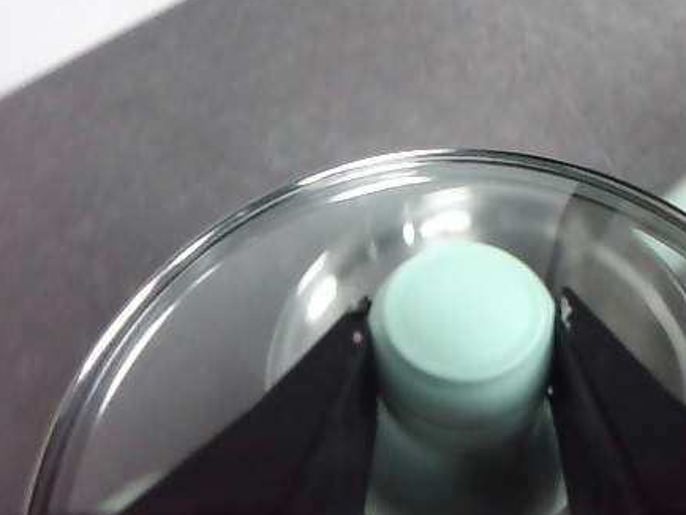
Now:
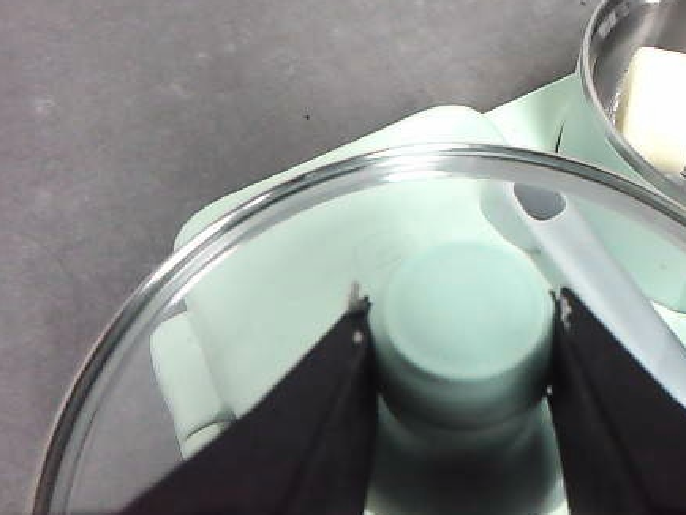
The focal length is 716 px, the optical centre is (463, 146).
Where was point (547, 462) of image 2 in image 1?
moved
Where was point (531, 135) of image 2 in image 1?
hidden
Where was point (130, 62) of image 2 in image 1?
out of view
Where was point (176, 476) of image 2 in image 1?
on the gripper
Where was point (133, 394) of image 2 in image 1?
out of view
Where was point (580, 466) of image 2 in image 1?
on the gripper
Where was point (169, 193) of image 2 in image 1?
out of view
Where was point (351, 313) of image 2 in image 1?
on the gripper
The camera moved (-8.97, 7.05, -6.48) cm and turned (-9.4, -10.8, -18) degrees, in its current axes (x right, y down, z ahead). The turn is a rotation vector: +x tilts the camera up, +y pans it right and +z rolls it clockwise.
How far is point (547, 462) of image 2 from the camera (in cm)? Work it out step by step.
In image 1: it moved, so can't triangulate
Estimated depth ≈ 10.8 cm
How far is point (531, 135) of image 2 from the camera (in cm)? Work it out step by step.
In image 1: hidden, so can't triangulate
Estimated depth ≈ 40.3 cm
